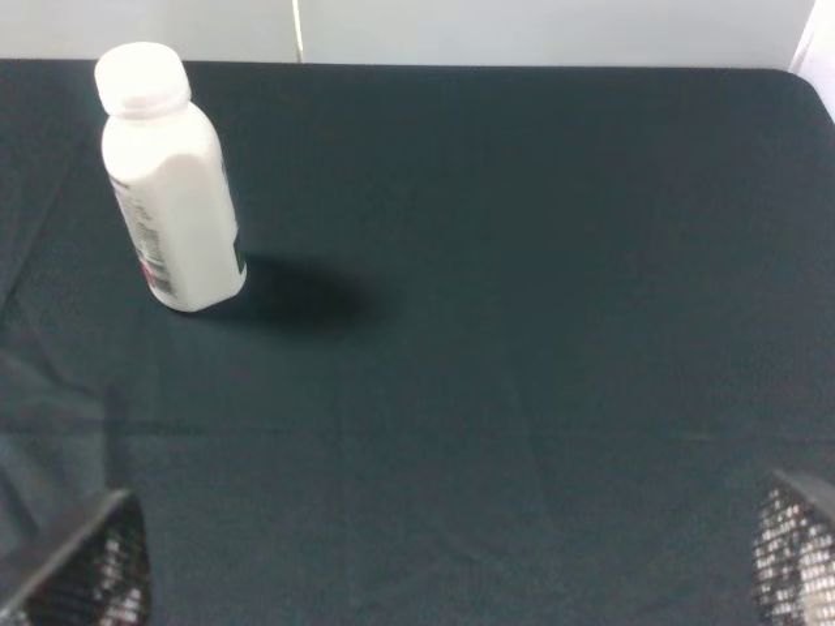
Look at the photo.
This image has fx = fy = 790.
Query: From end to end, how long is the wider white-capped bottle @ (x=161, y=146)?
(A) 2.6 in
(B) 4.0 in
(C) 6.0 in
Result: (C)
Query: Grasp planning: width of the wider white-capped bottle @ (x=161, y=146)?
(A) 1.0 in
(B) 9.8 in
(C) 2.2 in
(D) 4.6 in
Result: (C)
